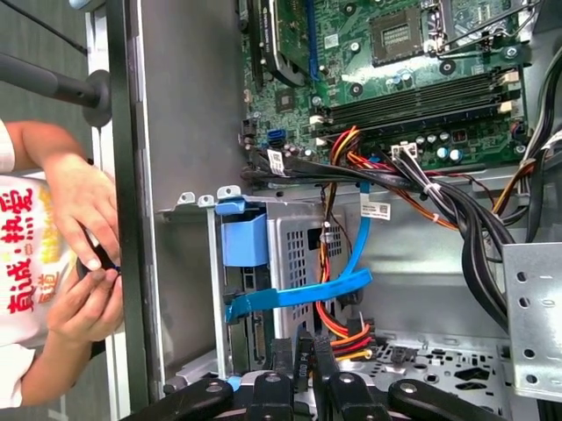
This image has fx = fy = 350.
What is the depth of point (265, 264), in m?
0.21
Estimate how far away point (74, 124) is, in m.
1.71
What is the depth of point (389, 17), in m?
0.30
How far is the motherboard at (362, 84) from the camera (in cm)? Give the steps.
Real size: about 24.7 cm
Edge pixels: (244, 84), (522, 84)
Apparent size = 522 - 244 = 278 px
Depth = focal length * real size / apparent size = 350 * 24.7 / 278 = 31.1 cm
